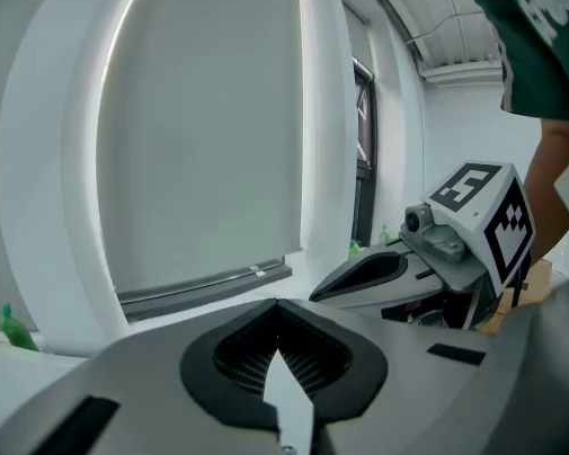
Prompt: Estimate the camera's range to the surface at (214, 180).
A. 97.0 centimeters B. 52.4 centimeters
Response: B. 52.4 centimeters

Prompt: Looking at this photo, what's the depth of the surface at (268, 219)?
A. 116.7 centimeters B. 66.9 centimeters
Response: B. 66.9 centimeters

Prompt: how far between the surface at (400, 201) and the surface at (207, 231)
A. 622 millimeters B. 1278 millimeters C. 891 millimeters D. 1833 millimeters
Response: B. 1278 millimeters

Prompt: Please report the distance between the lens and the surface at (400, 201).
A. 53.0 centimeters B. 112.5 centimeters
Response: B. 112.5 centimeters

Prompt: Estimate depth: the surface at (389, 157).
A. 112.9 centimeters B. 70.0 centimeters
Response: A. 112.9 centimeters

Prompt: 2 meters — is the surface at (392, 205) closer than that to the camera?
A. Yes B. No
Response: A. Yes

